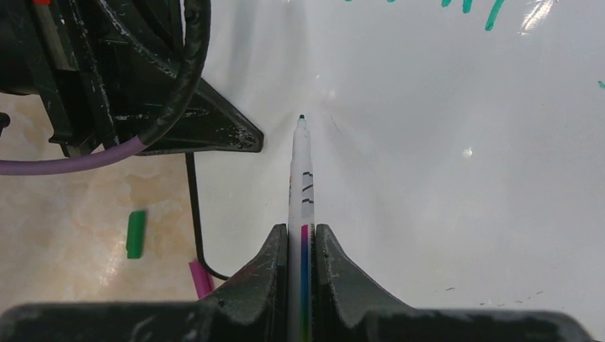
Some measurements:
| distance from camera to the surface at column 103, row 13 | 171mm. |
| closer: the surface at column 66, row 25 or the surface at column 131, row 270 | The surface at column 66, row 25. |
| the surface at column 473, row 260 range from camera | 251mm. |
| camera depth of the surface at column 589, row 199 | 209mm. |
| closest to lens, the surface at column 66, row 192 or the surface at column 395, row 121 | The surface at column 395, row 121. |
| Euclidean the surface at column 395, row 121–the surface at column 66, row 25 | 162mm. |
